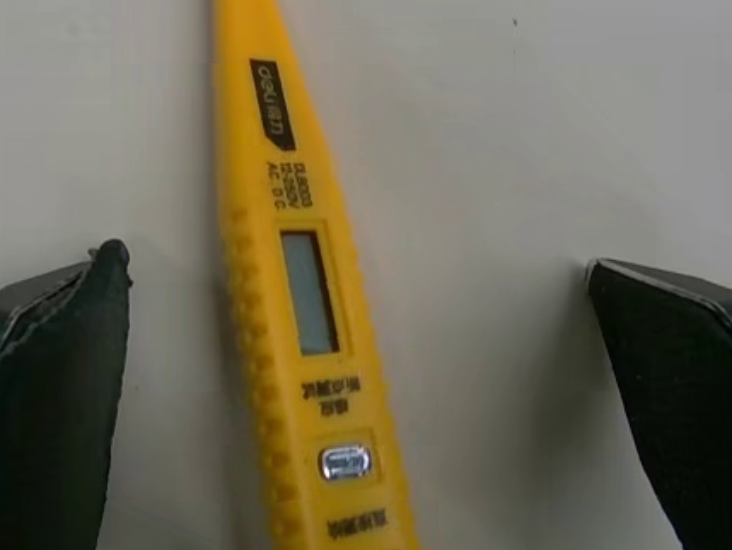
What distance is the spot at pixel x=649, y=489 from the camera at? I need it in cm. about 9.9 centimeters
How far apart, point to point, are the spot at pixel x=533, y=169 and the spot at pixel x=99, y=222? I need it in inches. about 2.7 inches
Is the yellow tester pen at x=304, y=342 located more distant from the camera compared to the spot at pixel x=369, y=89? no
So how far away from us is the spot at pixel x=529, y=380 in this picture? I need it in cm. about 10.3 centimeters
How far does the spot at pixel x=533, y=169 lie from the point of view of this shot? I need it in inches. about 4.4 inches
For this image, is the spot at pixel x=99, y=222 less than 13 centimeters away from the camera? yes
